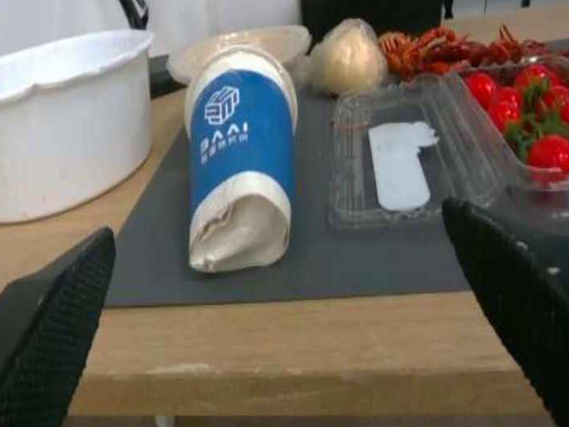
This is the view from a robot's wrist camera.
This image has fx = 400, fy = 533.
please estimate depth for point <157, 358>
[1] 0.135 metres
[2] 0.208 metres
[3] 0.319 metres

2

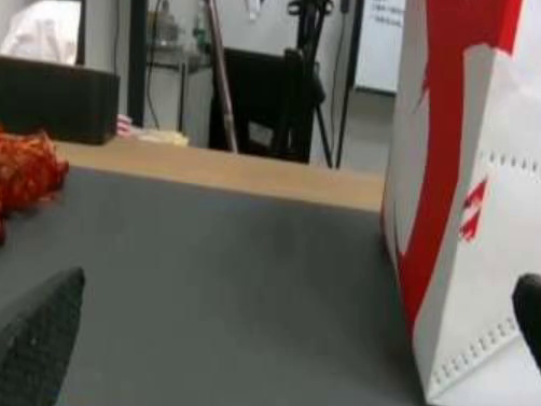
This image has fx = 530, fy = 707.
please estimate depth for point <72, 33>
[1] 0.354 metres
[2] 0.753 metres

2

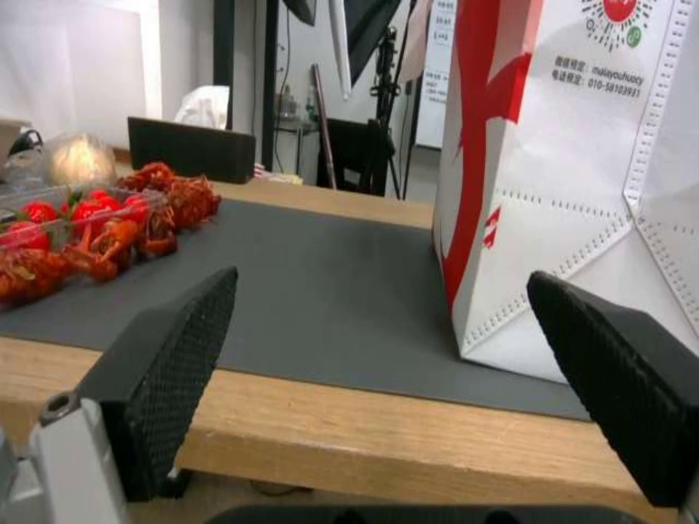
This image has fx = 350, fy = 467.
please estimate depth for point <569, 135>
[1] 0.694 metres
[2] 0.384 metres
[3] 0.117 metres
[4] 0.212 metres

4

